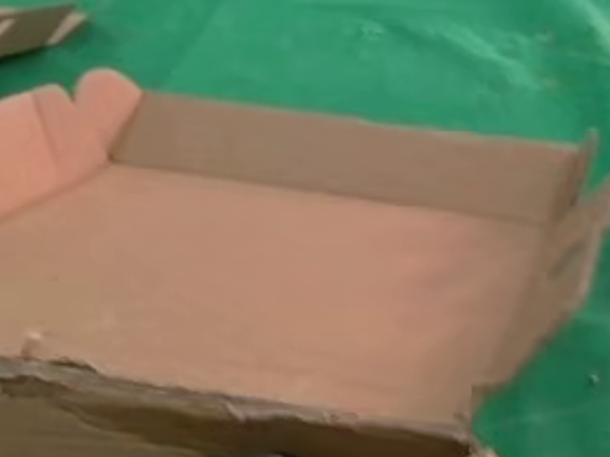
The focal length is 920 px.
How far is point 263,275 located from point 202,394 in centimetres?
8.2

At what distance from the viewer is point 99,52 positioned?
58.4 centimetres

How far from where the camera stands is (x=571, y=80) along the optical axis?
1.666ft

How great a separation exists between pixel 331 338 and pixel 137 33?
35.1 centimetres

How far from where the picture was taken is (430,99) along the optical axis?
1.663 ft

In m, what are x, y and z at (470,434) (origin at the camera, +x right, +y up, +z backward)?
(0.047, -0.058, -0.258)

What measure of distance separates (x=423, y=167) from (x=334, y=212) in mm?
48

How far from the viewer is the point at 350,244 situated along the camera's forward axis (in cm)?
38.1

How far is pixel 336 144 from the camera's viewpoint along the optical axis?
0.447 m

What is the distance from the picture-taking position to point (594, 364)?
32.8 centimetres

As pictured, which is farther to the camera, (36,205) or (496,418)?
(36,205)

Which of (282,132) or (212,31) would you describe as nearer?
(282,132)

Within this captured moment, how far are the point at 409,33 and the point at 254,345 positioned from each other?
12.71 inches

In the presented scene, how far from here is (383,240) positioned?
1.263 feet

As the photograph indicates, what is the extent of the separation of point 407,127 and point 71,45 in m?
0.253

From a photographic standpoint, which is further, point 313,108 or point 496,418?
point 313,108

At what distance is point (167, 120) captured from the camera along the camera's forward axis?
0.489 meters

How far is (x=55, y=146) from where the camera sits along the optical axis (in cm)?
45.0

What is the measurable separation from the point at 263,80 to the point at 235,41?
0.060 metres

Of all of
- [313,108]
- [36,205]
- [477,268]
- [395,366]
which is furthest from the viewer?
[313,108]

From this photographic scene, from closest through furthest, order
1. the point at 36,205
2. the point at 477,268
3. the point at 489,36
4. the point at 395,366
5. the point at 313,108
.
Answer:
the point at 395,366 → the point at 477,268 → the point at 36,205 → the point at 313,108 → the point at 489,36

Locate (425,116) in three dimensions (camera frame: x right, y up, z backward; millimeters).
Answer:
(65, 61, -493)

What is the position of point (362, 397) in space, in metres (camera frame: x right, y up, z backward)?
(0.018, -0.050, -0.278)
